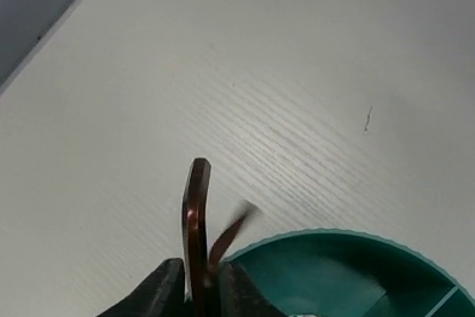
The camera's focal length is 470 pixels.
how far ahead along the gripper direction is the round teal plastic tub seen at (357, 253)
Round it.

0.04 meters

